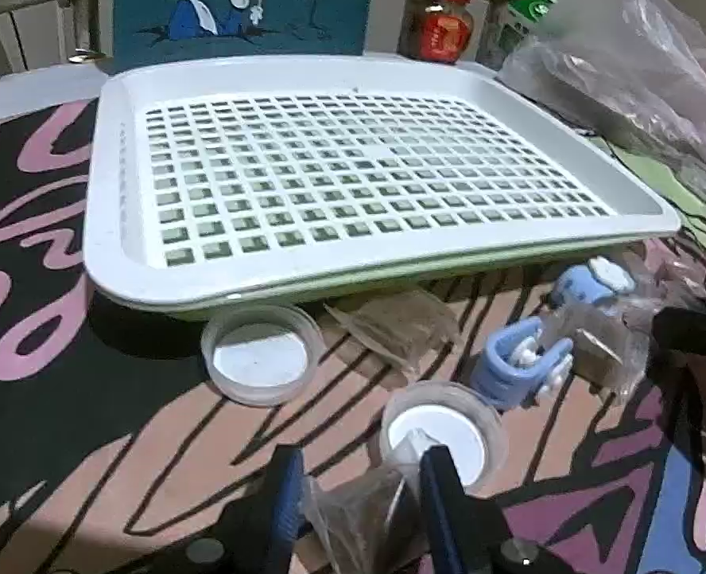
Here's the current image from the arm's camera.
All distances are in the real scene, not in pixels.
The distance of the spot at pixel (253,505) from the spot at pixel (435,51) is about 60.4 centimeters.
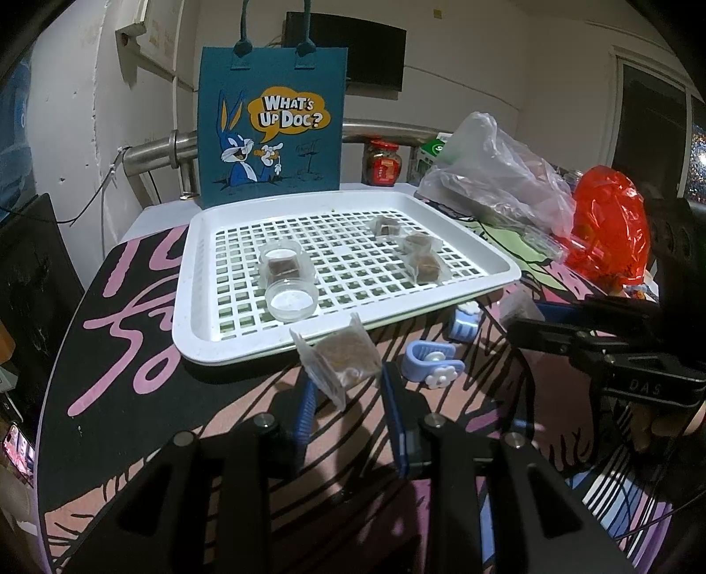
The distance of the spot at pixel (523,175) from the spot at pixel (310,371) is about 51.8 centimeters.
